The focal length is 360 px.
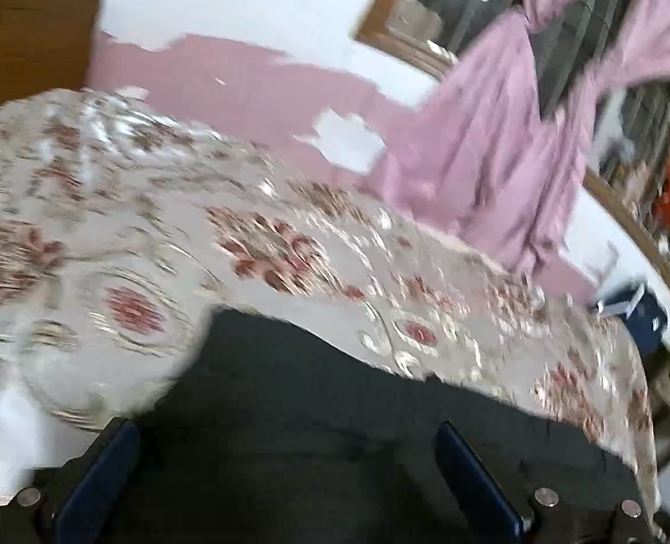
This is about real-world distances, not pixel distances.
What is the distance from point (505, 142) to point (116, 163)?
1023mm

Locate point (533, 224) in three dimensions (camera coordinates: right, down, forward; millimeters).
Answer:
(645, -172, 1016)

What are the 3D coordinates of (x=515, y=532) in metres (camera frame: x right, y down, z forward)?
(0.043, 0.054, 0.055)

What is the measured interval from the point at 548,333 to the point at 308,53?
1043mm

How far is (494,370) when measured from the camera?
1.271 feet

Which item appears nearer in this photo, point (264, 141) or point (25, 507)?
point (25, 507)

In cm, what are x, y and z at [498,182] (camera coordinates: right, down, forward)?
(50.6, -28.5, 99.0)

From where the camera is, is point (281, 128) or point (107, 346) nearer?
point (107, 346)

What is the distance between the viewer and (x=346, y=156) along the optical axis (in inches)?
41.60

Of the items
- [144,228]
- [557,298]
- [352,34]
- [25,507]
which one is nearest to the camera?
[25,507]

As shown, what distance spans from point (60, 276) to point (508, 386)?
45.4 centimetres

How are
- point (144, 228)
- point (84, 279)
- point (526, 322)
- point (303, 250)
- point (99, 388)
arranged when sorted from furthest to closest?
point (526, 322), point (303, 250), point (144, 228), point (84, 279), point (99, 388)

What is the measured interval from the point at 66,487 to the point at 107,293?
6.48 inches

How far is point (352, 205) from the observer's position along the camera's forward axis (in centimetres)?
76.2

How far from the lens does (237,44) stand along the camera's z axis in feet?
2.976

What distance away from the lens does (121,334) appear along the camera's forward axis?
0.573 feet

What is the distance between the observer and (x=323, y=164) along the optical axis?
3.502 feet

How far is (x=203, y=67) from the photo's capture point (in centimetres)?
93.5

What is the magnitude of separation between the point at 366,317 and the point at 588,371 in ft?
3.055

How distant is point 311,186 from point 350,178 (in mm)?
348

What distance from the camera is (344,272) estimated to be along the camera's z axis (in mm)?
411

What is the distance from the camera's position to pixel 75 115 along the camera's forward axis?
68.9 cm

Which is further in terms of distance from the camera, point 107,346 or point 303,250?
point 303,250
